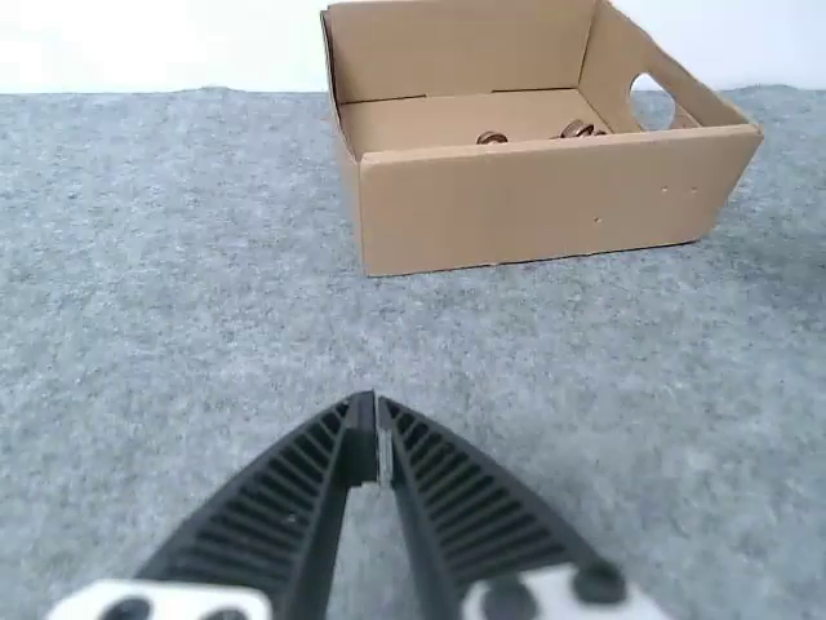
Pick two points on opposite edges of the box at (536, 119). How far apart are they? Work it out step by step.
Real size ≈ 21.8 cm
Opposite edges: (342, 141), (723, 99)
Size in pixels = √((723 − 342)² + (141 − 99)²) = 383 px
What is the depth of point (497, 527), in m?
0.088
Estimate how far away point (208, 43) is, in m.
0.406
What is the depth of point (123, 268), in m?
0.290
